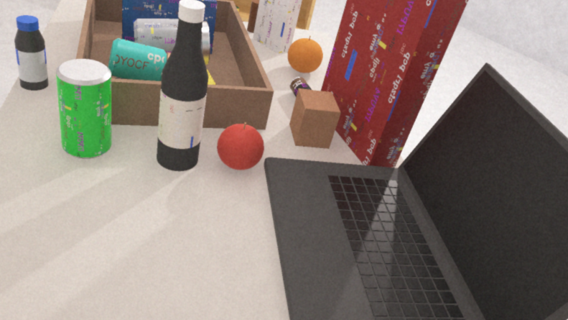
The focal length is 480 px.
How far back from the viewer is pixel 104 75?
1.974 feet

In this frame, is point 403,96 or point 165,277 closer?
point 165,277

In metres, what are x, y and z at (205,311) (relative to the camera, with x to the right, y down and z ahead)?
(-0.083, 0.159, 0.500)

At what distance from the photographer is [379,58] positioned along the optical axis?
2.368ft

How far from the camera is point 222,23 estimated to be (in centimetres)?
107.8

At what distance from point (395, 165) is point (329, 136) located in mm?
120

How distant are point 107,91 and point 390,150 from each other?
434 mm

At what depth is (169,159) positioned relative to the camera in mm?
659

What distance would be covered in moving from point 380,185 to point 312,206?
132 mm

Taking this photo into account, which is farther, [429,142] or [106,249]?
[429,142]

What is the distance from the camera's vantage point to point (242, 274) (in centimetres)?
55.0

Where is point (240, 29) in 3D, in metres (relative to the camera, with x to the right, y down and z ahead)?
(-0.086, -0.259, 0.947)

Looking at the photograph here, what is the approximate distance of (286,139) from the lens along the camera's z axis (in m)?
0.796

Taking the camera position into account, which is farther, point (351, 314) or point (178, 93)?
point (178, 93)

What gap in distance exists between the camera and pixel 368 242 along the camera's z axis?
0.618 m

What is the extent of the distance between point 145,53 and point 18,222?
0.327 m

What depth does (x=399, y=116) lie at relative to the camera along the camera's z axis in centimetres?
72.2

